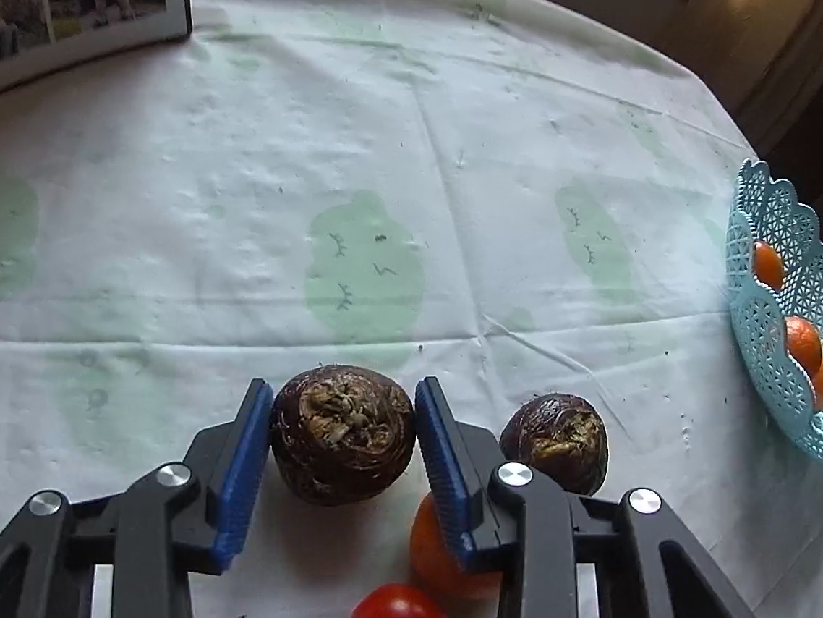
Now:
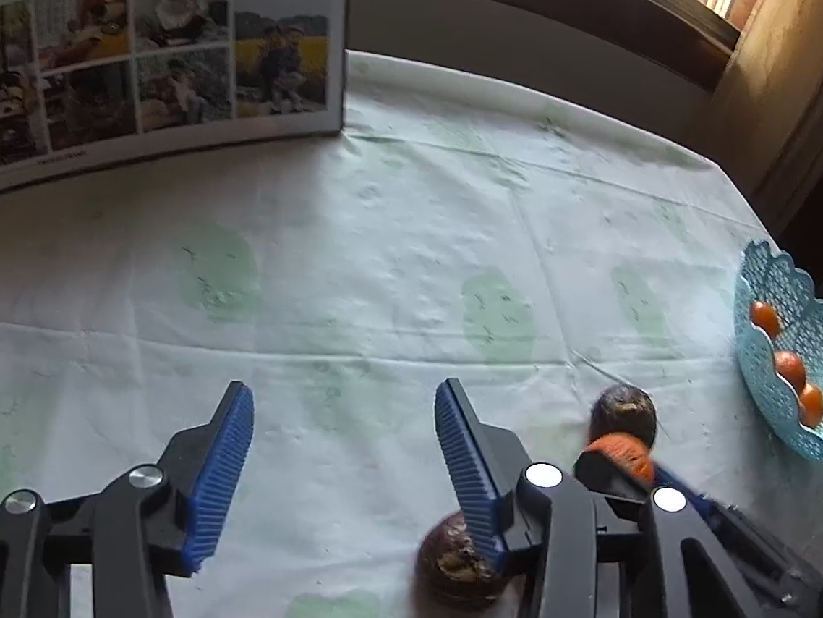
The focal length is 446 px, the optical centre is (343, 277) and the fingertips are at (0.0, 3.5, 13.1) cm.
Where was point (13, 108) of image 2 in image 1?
out of view
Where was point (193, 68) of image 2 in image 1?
out of view
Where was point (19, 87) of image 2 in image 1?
out of view
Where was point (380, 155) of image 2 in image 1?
[232, 56]
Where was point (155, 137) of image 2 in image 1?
out of view
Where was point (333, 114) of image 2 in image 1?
[177, 15]
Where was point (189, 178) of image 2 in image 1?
out of view
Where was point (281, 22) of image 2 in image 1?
out of view
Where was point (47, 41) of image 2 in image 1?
out of view
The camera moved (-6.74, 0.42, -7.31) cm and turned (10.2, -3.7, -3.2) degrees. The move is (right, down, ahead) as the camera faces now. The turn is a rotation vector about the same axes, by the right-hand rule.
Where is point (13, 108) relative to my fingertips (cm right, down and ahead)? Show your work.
In image 1: out of view, so can't triangulate
Depth by eye ≈ 21.3 cm
Right of the camera ≈ -21.3 cm
Down from the camera ≈ -10.8 cm
Offset = (right, down, depth) − fingertips = (-21.3, -10.8, 21.3) − (0.0, 3.5, 13.1) = (-21.3, -14.3, 8.2) cm
Is that point where the fingertips would close? no
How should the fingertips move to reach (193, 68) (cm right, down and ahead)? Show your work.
In image 1: out of view, so can't triangulate
Depth by eye ≈ 25.5 cm
Right of the camera ≈ -9.8 cm
Down from the camera ≈ -13.6 cm
Offset = (right, down, depth) − fingertips = (-9.8, -13.6, 25.5) − (0.0, 3.5, 13.1) = (-9.8, -17.1, 12.4) cm
Is that point where the fingertips would close? no
